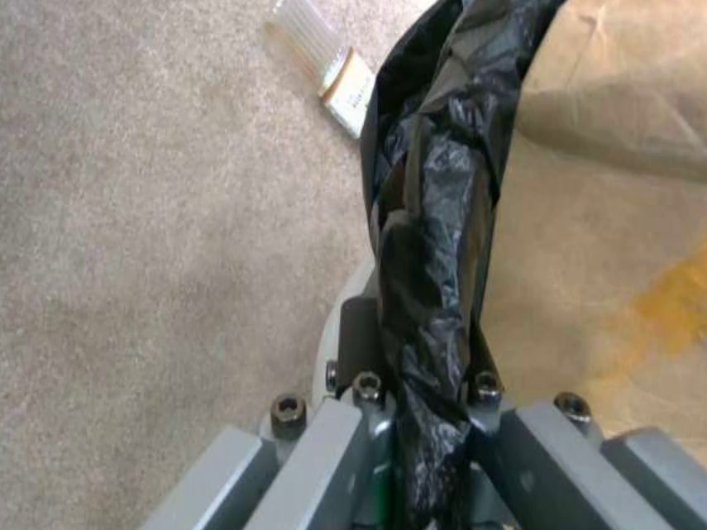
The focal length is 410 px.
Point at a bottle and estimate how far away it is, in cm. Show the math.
Location: (343, 78)
Edges: (307, 76), (345, 44)
Span in pixels = √((345 − 307)² + (76 − 44)²) = 50 px
Physical span ≈ 5.2 cm
Distance = focal length × physical span / span in pixels = 410 × 5.2 / 50 = 42.6 cm
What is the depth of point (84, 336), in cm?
27.9
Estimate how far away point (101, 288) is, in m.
0.29
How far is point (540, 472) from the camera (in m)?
0.08
